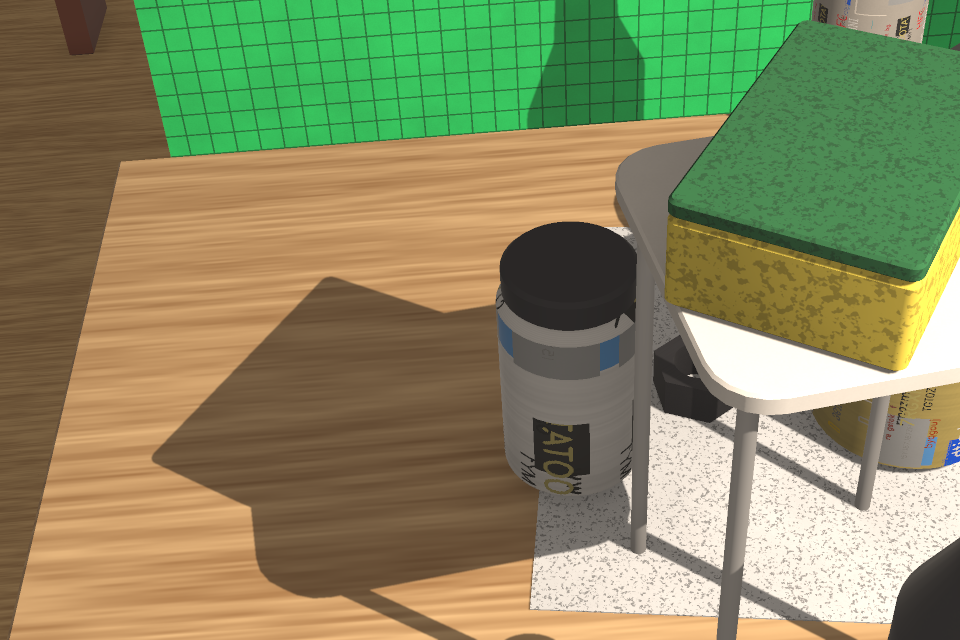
Question: which one closer to camera, the sponge at <828, 197> or the jar at <568, 356>? Reply in plain English.
Answer: Between the sponge at <828, 197> and the jar at <568, 356>, the one more in the foreground is the sponge.

Question: Report the depth value at the surface at <917, 445>. Reply in plain English.
Answer: The surface at <917, 445> sits 62.3cm from the camera.

Question: How far does the surface at <905, 23> lie from the point of view of this shot? Reply in plain English.
Answer: The depth of the surface at <905, 23> is 74.7cm.

Question: Is the surface at <674, 335> farther from the camera than the surface at <480, 10>, or is it the other way around? Reply in plain English.
Answer: Between the surface at <674, 335> and the surface at <480, 10>, the object deeper in the scene is the surface at <480, 10>.

Question: Compared with the surface at <13, 554>, is the surface at <89, 220> farther from the camera?
Answer: Yes.

Question: Find out if the surface at <596, 401> is farther than 100cm from the camera
Answer: No.

Question: Give the 3D distance separating the sponge at <828, 197> and the surface at <917, 445>. Reply in plain English.
Answer: The surface at <917, 445> lies at a distance from the sponge at <828, 197> of about 25.8cm.

